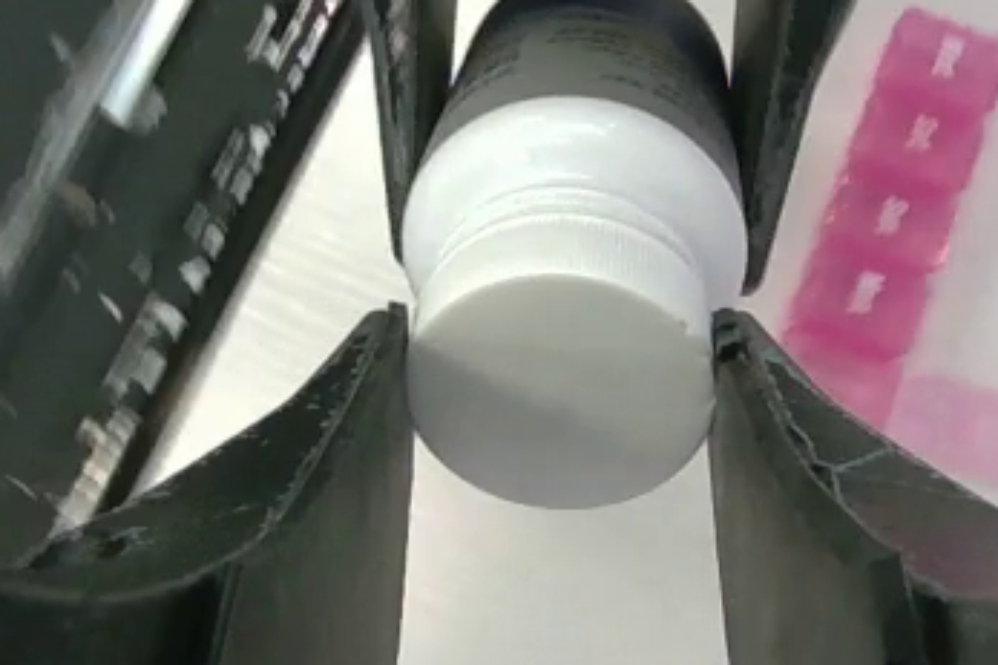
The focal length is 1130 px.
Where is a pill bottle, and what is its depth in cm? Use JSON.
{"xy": [570, 220], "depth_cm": 13.5}
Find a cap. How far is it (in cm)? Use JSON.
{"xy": [559, 349], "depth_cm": 13.2}
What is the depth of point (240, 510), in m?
0.08
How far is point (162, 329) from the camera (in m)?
0.36
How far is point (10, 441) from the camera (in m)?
0.35
